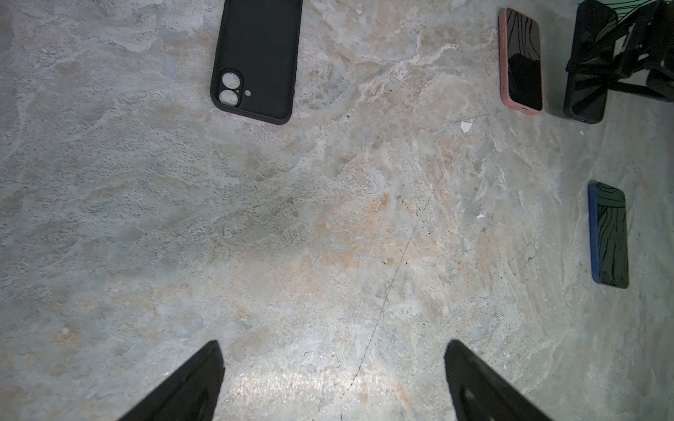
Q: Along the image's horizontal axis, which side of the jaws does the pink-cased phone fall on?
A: Right
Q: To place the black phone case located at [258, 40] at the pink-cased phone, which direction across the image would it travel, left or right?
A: Right
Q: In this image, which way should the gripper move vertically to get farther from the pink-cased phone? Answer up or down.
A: Down
